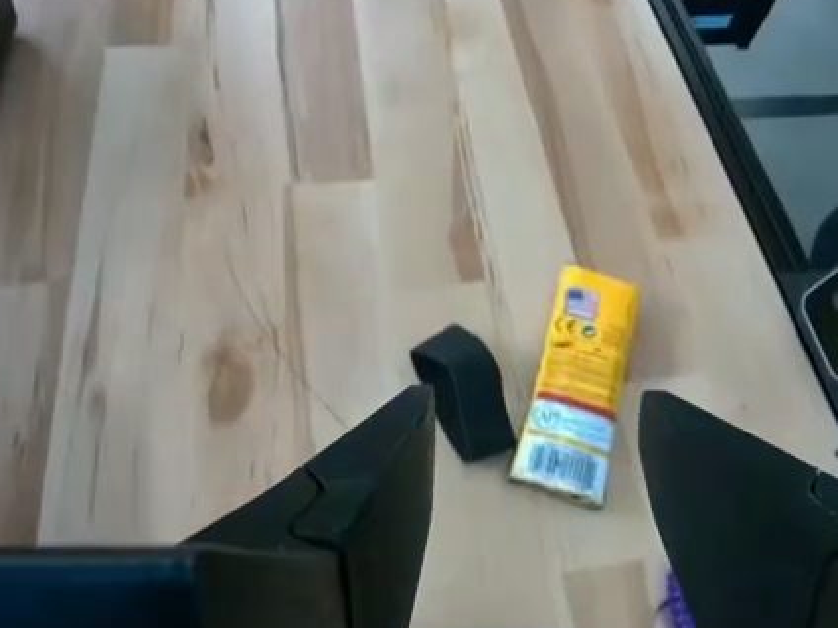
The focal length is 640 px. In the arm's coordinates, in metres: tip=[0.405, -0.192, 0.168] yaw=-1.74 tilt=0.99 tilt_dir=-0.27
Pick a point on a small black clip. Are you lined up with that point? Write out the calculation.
Small black clip: pixel (465, 390)
Where the gripper would land if it went straight down: (452, 608)
Offset right in the image ≈ 0.000 m
Offset up in the image ≈ 0.070 m
Image right, in the arm's axes = (cos(yaw), sin(yaw)) = (cos(-1.74), sin(-1.74)) = (-0.168, -0.986)
Image up, in the arm's axes = (-sin(yaw), cos(yaw)) = (0.986, -0.168)
Move = offset right * image right + offset up * image up = 0.000 * (-0.168, -0.986) + 0.070 * (0.986, -0.168) = (0.069, -0.012) m
Target = tip + move = (0.405, -0.192) + (0.069, -0.012) = (0.474, -0.204) m
Length of the move = sqrt(0.069^2 + (-0.012)^2) = 0.070 m
Lined up (within 0.02 m)? 0.070 >= 0.02, so no
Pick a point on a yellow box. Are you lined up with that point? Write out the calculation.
Yellow box: pixel (578, 382)
Where the gripper would land if it went straight down: (452, 608)
Offset right in the image ≈ 0.045 m
Offset up in the image ≈ 0.078 m
Image right, in the arm's axes = (cos(yaw), sin(yaw)) = (cos(-1.74), sin(-1.74)) = (-0.168, -0.986)
Image up, in the arm's axes = (-sin(yaw), cos(yaw)) = (0.986, -0.168)
Move = offset right * image right + offset up * image up = 0.045 * (-0.168, -0.986) + 0.078 * (0.986, -0.168) = (0.069, -0.057) m
Target = tip + move = (0.405, -0.192) + (0.069, -0.057) = (0.474, -0.249) m
Length of the move = sqrt(0.069^2 + (-0.057)^2) = 0.089 m
Lined up (within 0.02 m)? 0.089 >= 0.02, so no
